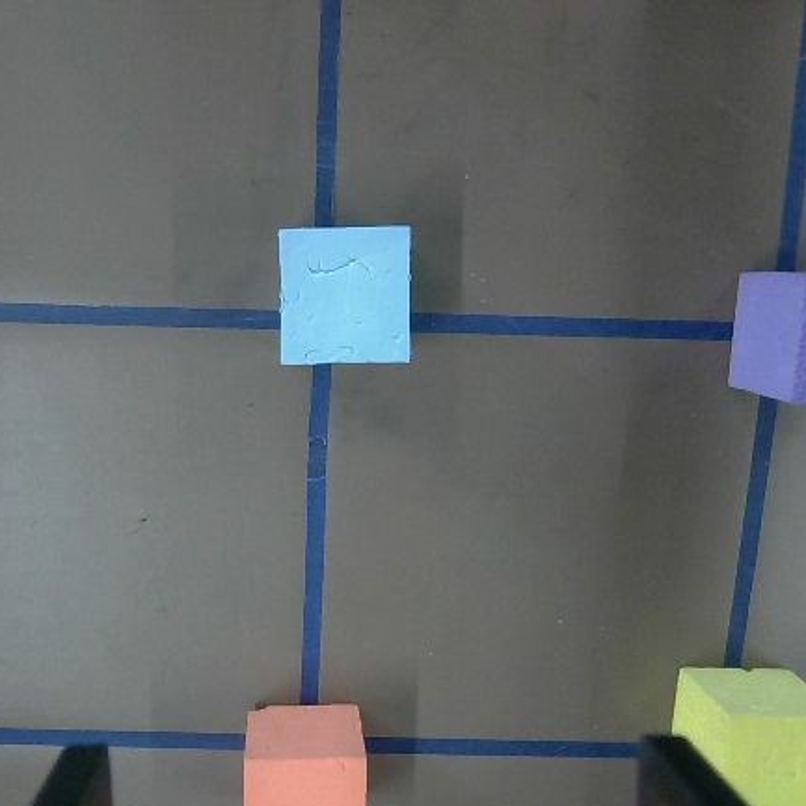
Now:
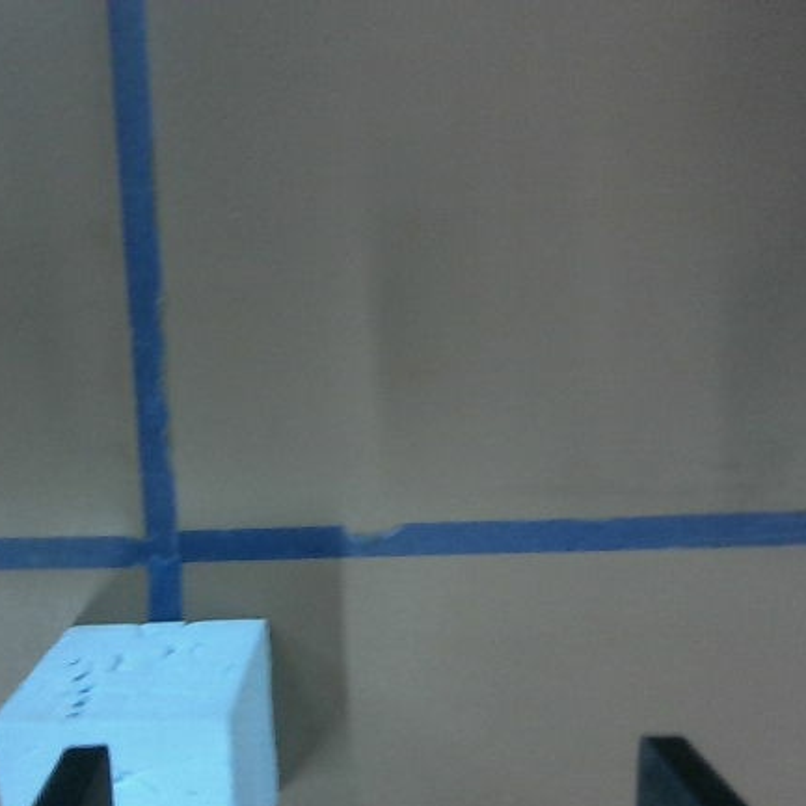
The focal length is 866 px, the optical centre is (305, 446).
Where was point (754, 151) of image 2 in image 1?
[164, 109]
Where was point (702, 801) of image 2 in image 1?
on the gripper
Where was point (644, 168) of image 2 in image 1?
[109, 113]
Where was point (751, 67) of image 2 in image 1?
[160, 65]
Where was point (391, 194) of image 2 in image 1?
out of view
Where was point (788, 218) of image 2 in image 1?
[183, 146]
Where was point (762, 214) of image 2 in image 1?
[170, 143]
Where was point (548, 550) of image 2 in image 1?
[65, 322]
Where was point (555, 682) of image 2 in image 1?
[72, 400]
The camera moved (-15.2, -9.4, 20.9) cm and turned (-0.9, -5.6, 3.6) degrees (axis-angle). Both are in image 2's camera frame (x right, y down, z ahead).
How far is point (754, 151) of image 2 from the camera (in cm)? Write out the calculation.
Same point in image 1: (164, 109)
Lens distortion: small
Corrected for the turn = (164, 109) rotated by (0.9, 5.6, -3.6) degrees = (228, 104)
Parallax in x = 228 - 754 = -526 px
Pixels from centre = 228 - 305 = -77 px
Depth = (focal length · move right - pixels from centre · move ahead) / parallax = (866 · (-15.2) - (-77) · 20.9) / (-526) = (-13163.2 - (-1609.3)) / (-526) = -11553.9 / (-526) = 22.0 cm
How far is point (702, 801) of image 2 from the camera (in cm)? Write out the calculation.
Same point in image 1: it moves with the camera, so can't triangulate
Estimated depth ≈ 12.1 cm
